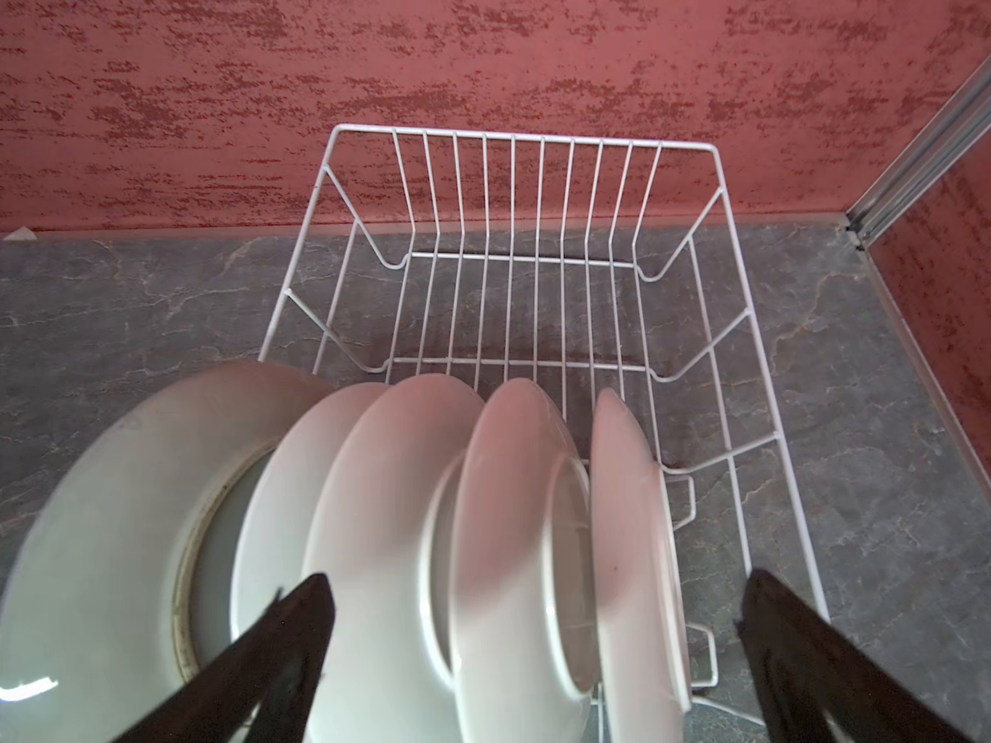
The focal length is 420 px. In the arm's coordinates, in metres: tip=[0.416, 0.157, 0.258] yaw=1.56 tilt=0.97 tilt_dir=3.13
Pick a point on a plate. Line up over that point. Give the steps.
Plate: at (524, 630)
Where the gripper would land: (533, 607)
Gap right in the picture ~ -0.003 m
Gap up in the picture ~ -0.008 m
Picture right, in the arm's axes = (cos(yaw), sin(yaw)) = (cos(1.56), sin(1.56)) = (0.011, 1.000)
Picture up, in the arm's axes = (-sin(yaw), cos(yaw)) = (-1.000, 0.011)
Move = gap right * picture right + gap up * picture up = -0.003 * (0.011, 1.000) + (-0.008) * (-1.000, 0.011) = (0.008, -0.003) m
New position = tip + move = (0.416, 0.157) + (0.008, -0.003) = (0.424, 0.154) m
Length of the move = sqrt(0.008**2 + (-0.003)**2) = 0.009 m
Lined up already (within 0.02 m)? 0.009 < 0.02, so yes
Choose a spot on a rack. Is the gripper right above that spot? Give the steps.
Rack: at (573, 254)
Where the gripper would land: (533, 607)
Gap right in the picture ~ 0.042 m
Gap up in the picture ~ 0.314 m
Picture right, in the arm's axes = (cos(yaw), sin(yaw)) = (cos(1.56), sin(1.56)) = (0.011, 1.000)
Picture up, in the arm's axes = (-sin(yaw), cos(yaw)) = (-1.000, 0.011)
Move = gap right * picture right + gap up * picture up = 0.042 * (0.011, 1.000) + 0.314 * (-1.000, 0.011) = (-0.314, 0.045) m
New position = tip + move = (0.416, 0.157) + (-0.314, 0.045) = (0.102, 0.202) m
Length of the move = sqrt((-0.314)**2 + 0.045**2) = 0.317 m
Lined up (within 0.02 m)? 0.317 >= 0.02, so no
